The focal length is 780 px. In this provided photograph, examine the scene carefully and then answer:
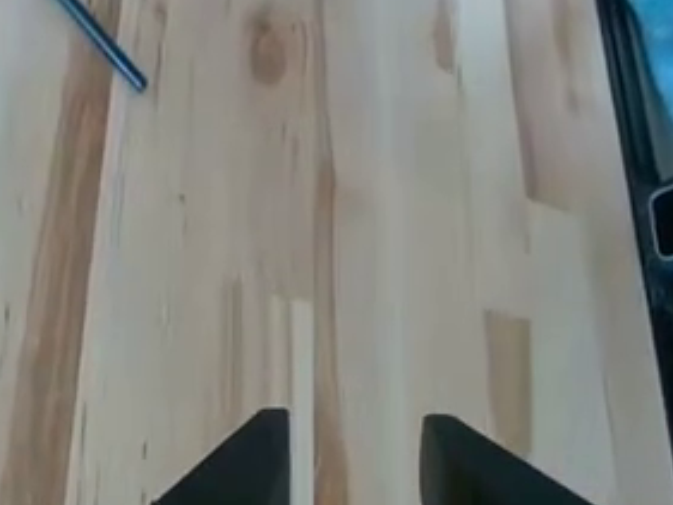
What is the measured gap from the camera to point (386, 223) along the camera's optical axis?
0.338m

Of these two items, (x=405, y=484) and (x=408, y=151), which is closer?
(x=405, y=484)

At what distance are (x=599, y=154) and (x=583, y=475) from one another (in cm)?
19.8

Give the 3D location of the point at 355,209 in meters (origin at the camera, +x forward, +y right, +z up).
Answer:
(0.330, 0.007, 0.017)

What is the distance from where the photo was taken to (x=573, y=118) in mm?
463

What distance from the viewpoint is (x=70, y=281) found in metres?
0.243

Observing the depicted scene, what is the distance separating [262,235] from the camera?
296mm

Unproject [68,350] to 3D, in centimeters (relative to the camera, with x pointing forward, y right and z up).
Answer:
(23.3, -8.3, -3.0)

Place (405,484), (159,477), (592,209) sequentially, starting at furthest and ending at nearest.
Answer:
(592,209)
(405,484)
(159,477)

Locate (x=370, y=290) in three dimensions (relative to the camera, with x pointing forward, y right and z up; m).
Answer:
(0.318, 0.013, -0.016)

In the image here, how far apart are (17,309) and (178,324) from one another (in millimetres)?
53

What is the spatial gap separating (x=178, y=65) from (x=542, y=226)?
0.673ft

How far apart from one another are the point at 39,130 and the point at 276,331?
107mm

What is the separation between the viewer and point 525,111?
436 millimetres

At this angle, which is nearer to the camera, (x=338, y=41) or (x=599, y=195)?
(x=338, y=41)

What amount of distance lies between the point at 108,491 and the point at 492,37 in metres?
0.327

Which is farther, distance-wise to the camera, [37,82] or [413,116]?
[413,116]

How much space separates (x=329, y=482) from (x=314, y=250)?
0.091m

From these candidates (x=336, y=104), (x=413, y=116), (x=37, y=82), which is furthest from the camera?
(x=413, y=116)

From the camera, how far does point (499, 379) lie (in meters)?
0.346

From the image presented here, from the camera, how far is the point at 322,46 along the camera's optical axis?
35.5 centimetres

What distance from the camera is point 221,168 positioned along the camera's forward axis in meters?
0.296

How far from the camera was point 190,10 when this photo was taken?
1.037ft
